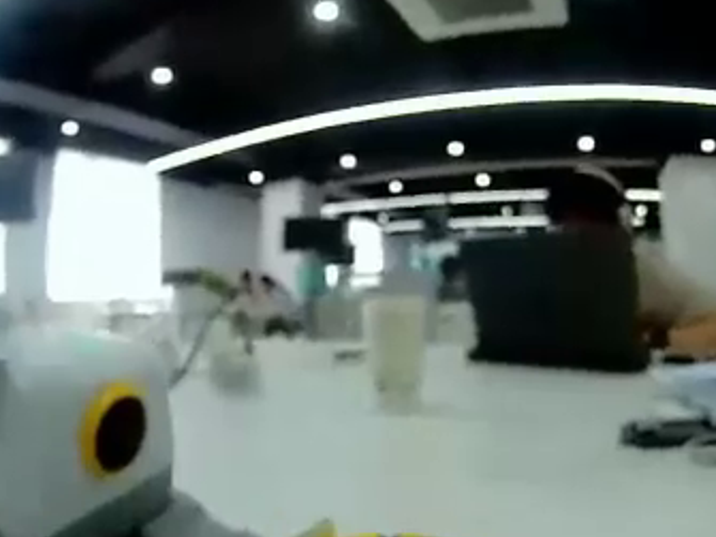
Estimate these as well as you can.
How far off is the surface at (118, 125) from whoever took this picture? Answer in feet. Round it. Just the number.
14
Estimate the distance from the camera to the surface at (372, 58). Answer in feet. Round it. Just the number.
13
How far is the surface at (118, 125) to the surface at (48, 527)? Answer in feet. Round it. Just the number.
17
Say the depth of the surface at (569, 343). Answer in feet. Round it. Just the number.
2
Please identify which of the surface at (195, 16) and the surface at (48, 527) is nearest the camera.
surface at (48, 527)
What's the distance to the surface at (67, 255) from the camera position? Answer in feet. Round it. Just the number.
14
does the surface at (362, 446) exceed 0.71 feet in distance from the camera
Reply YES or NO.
YES
